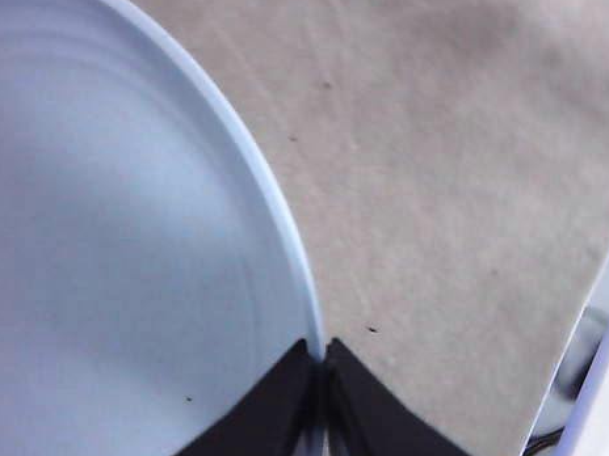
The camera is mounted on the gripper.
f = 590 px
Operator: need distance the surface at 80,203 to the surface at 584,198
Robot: 0.415 m
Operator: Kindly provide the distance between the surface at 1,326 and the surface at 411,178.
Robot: 0.320 m
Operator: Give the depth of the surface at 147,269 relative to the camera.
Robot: 0.167 m
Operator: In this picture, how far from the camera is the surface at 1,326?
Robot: 0.188 m
